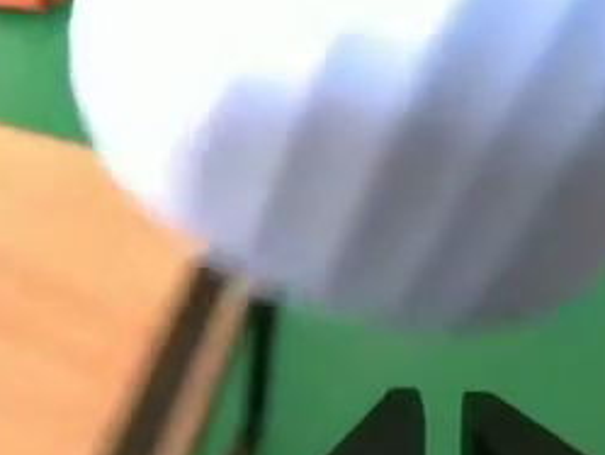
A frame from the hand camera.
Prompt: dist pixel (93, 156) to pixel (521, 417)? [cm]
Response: approx. 19.0 cm

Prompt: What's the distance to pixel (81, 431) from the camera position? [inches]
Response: approx. 7.6 in

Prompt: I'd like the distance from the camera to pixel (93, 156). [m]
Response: approx. 0.252 m

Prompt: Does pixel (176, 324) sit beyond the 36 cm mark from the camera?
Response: no

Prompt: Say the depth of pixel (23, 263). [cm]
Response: approx. 22.3 cm

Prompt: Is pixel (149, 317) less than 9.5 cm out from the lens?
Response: no

